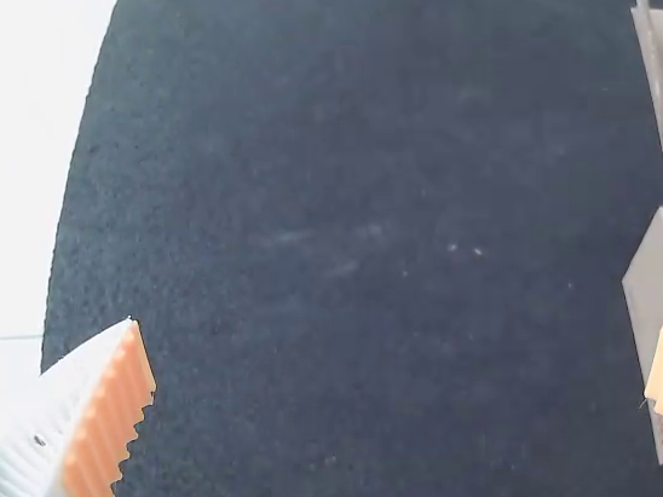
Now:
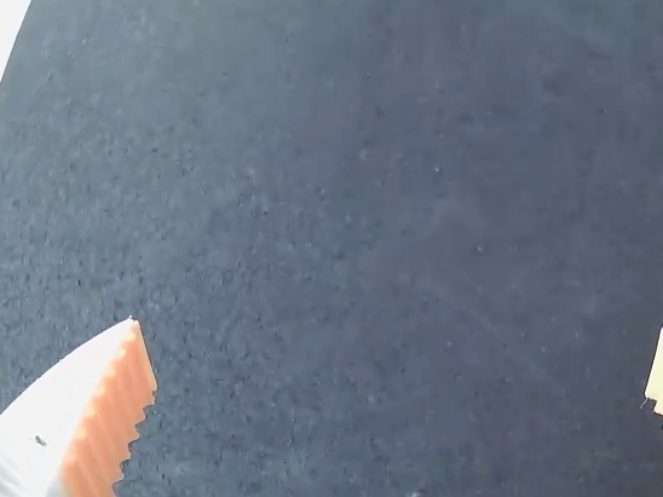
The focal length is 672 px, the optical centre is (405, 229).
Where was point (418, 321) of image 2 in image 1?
[452, 150]
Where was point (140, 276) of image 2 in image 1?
[257, 124]
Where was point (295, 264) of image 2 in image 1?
[371, 118]
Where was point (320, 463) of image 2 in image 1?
[390, 229]
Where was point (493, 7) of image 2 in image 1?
out of view
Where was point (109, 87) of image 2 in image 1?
[219, 15]
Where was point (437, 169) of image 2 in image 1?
[461, 72]
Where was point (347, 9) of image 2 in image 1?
out of view
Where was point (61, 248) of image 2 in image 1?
[188, 110]
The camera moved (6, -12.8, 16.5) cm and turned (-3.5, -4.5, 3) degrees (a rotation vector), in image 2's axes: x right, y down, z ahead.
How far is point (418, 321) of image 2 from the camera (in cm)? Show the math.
In image 1: (452, 150)
Lens distortion: small
With the camera's turn undone = (452, 150) rotated by (3.5, 4.5, -3) degrees = (501, 103)
Parallax in y = 103 − 321 = -218 px
Pixels from centre = 103 − 229 = -126 px
Depth = (focal length × move down − pixels from centre × move ahead) ÷ parallax = (672 × (-12.8) − (-126) × 16.5) ÷ (-218) = (-8601.6 − (-2079)) ÷ (-218) = -6522.6 ÷ (-218) = 29.9 cm
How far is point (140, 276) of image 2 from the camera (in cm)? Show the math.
In image 1: (257, 124)
Lens distortion: too large to triangulate
Depth ≈ 32.4 cm
